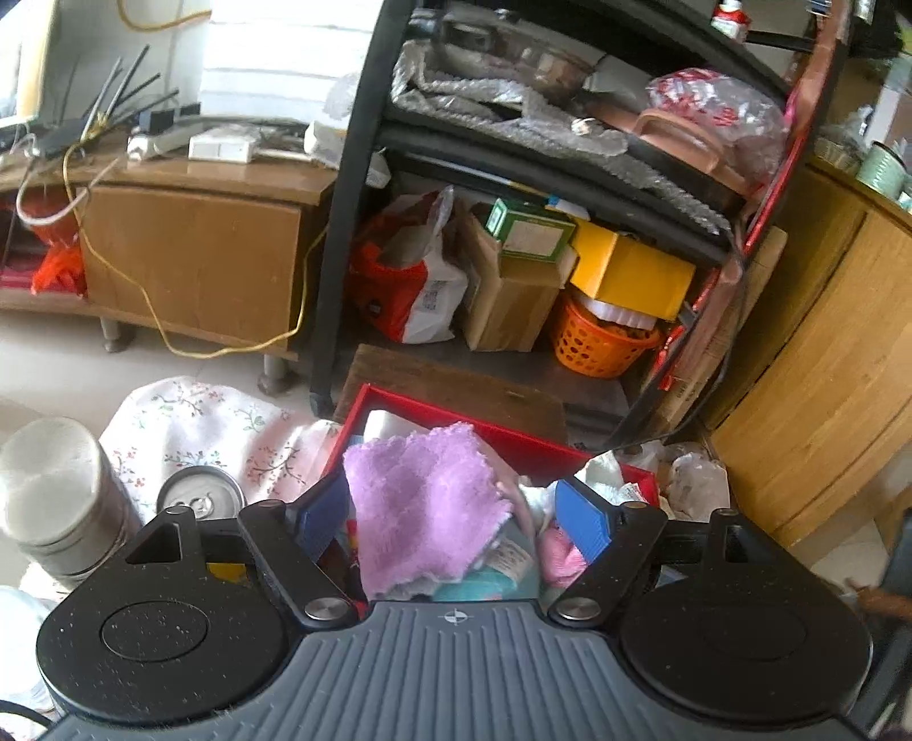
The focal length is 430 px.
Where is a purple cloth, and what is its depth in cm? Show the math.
Location: (422, 502)
Edges: (356, 525), (503, 496)
Apparent span = √((503 - 356)² + (525 - 496)²) = 150 px
True span ≈ 9.2 cm
Distance = focal length · true span / apparent span = 430 · 9.2 / 150 = 26.4 cm
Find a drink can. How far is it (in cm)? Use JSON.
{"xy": [200, 499], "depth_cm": 19.2}
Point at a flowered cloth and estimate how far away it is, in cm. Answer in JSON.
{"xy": [194, 416], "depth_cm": 33.9}
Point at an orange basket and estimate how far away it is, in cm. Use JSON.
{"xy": [605, 342], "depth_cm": 72.7}
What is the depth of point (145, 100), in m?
0.57
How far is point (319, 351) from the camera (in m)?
0.63
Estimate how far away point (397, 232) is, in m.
0.64
